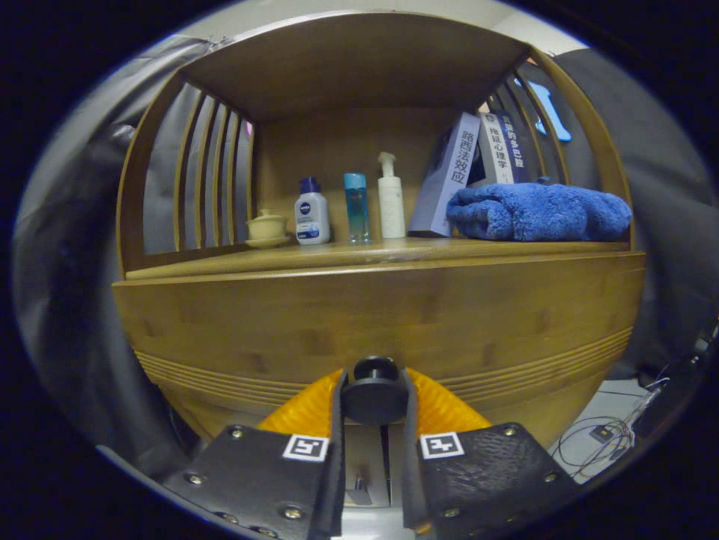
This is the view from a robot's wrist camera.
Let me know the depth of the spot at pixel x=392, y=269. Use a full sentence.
The photo places the spot at pixel x=392, y=269 at a depth of 14.4 cm.
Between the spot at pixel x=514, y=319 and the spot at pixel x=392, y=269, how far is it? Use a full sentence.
The distance separating the spot at pixel x=392, y=269 and the spot at pixel x=514, y=319 is roughly 9.7 cm.
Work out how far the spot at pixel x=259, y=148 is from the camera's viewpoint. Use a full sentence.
The spot at pixel x=259, y=148 lies at roughly 49.4 cm from the camera.
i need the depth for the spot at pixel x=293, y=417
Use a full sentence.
The z-distance from the camera to the spot at pixel x=293, y=417 is 8.5 cm.
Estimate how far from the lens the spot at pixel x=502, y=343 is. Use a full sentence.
In camera coordinates, the spot at pixel x=502, y=343 has a depth of 14.6 cm.
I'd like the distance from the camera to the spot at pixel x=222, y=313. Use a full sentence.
The camera sees the spot at pixel x=222, y=313 at a depth of 15.5 cm.
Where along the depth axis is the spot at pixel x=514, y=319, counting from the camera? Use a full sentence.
The spot at pixel x=514, y=319 lies at roughly 14.3 cm from the camera.
